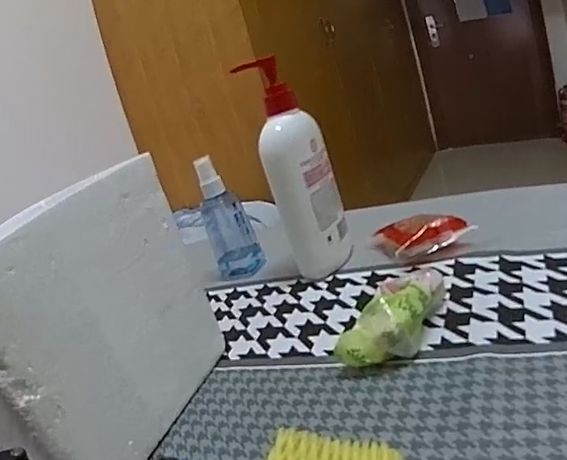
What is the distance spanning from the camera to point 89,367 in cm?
24.7

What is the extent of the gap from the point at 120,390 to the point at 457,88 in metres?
3.770

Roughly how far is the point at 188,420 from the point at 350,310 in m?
0.145

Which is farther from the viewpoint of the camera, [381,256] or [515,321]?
[381,256]

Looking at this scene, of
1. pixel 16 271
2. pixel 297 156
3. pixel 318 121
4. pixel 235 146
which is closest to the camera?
pixel 16 271

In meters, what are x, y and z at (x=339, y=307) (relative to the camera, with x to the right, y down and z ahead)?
(0.043, 0.059, 0.362)

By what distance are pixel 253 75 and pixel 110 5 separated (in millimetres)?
669

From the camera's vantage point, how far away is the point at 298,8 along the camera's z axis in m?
1.759

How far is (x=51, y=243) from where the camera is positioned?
24.1 cm

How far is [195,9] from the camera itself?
1.453m

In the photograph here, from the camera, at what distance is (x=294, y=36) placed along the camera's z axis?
67.44 inches

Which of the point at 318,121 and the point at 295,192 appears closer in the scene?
the point at 295,192

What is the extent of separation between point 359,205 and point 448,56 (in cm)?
209.6

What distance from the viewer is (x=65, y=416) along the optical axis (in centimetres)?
22.5

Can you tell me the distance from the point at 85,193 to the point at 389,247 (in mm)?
264

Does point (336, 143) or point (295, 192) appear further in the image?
point (336, 143)

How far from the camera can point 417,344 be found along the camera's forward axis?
0.886 feet

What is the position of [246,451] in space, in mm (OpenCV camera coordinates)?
(-25, 121, 248)

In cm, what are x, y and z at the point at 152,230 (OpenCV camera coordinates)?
(-8.8, -0.3, 31.1)

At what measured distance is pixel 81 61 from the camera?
5.077ft

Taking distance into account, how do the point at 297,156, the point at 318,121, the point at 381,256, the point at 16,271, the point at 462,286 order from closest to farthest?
the point at 16,271 → the point at 462,286 → the point at 297,156 → the point at 381,256 → the point at 318,121

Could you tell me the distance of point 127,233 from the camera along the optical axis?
11.45 inches

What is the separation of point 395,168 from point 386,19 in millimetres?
1130
